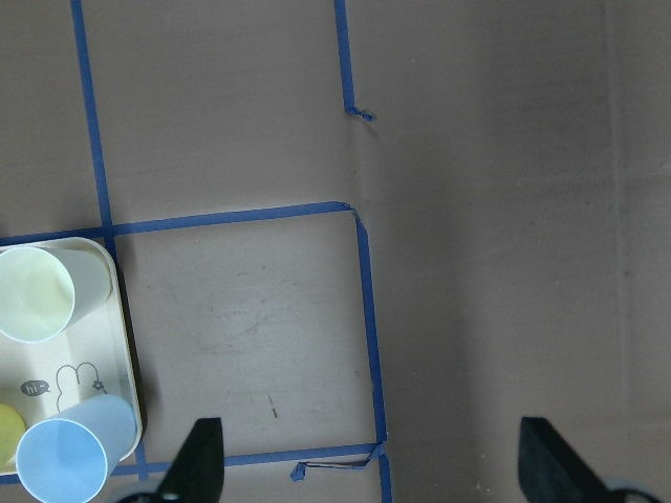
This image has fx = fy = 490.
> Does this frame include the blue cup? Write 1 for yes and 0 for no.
1
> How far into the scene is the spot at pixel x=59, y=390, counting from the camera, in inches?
~19.0in
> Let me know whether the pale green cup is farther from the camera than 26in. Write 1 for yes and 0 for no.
0
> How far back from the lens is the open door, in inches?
no open door visible
